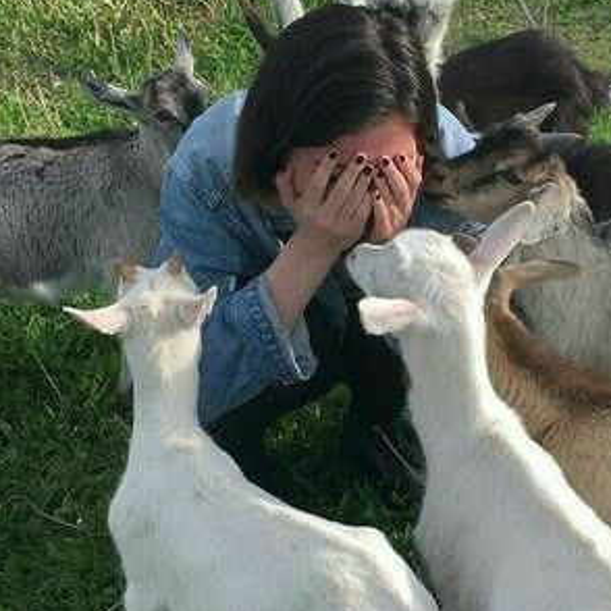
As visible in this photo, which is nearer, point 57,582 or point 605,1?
point 57,582

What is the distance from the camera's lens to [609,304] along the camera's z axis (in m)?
3.72

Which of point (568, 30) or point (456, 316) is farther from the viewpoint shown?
point (568, 30)

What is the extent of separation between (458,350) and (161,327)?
26.0 inches

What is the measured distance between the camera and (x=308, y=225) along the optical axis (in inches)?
122

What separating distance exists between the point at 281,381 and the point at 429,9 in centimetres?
259

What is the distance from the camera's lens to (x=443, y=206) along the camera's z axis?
3.61 m

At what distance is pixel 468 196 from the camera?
364 centimetres

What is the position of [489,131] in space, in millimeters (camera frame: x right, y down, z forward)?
(500, -472, 3738)

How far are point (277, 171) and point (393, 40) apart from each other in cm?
39

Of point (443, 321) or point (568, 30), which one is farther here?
point (568, 30)

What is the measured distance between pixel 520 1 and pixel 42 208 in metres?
3.16

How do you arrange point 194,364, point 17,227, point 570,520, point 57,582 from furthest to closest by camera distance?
point 17,227
point 57,582
point 194,364
point 570,520

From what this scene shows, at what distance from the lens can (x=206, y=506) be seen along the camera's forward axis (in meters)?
2.67

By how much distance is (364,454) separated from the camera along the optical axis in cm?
384

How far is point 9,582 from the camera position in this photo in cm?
360

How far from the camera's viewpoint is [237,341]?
319 centimetres

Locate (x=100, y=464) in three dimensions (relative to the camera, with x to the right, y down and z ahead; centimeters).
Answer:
(-57, 45, 398)

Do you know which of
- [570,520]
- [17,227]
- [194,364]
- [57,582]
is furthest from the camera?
[17,227]

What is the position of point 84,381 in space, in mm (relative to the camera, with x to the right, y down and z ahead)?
(-673, 231, 4310)

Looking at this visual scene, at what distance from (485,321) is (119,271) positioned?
32.0 inches

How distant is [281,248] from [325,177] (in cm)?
48

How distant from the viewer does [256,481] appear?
3.67 m
